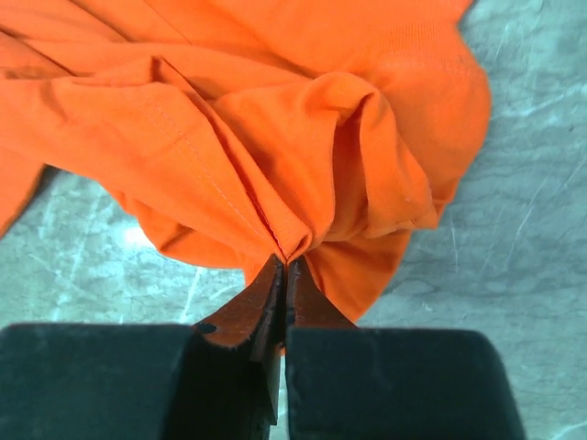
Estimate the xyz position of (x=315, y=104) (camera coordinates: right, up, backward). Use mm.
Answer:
(6, 44, -142)

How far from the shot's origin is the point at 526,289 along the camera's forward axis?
183 mm

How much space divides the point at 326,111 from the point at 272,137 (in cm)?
2.5

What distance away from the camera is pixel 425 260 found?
189 millimetres

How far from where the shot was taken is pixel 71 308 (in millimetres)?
235

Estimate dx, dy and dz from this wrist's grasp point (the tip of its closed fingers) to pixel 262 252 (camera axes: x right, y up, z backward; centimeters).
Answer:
(-1.1, 0.3, -0.8)

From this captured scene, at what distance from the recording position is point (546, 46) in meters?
0.163

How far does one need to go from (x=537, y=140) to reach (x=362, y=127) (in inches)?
3.71

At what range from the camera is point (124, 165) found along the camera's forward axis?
6.26 inches

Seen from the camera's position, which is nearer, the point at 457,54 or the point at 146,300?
the point at 457,54

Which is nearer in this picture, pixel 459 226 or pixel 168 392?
pixel 168 392

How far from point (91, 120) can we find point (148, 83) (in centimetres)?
3.2

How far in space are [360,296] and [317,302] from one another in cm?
9.6

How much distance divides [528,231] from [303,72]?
13.7 centimetres

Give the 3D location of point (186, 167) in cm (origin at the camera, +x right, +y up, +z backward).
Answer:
(-4.9, 2.2, -15.4)

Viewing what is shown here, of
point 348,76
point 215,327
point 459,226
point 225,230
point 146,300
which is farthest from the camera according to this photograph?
point 146,300

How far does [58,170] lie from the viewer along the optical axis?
0.218m

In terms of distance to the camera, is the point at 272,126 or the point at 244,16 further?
the point at 244,16

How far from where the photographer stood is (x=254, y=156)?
0.155 meters

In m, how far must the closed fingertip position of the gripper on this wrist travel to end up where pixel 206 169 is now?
0.052

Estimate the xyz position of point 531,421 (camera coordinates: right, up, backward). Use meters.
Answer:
(0.126, -0.111, -0.195)

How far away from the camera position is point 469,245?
18.4 centimetres

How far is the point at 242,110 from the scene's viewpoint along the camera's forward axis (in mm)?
154

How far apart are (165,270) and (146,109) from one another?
103 millimetres

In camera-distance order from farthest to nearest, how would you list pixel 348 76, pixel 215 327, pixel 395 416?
pixel 348 76, pixel 215 327, pixel 395 416

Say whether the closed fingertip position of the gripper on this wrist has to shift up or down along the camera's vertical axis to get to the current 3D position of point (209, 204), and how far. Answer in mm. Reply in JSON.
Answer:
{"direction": "up", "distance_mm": 24}

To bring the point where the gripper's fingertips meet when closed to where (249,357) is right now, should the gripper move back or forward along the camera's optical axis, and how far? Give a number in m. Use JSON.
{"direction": "back", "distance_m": 0.101}
